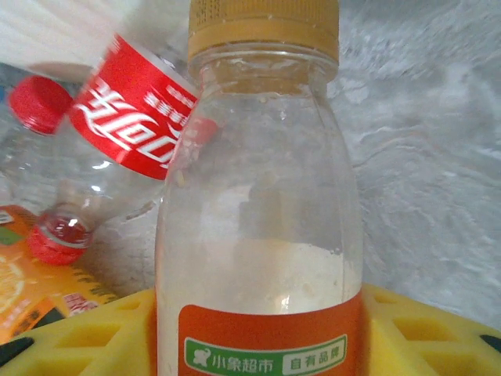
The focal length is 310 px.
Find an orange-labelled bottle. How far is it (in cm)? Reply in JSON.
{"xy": [257, 235], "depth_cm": 6.1}
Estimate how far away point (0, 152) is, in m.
0.217
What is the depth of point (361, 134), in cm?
15.9
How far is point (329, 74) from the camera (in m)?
0.076
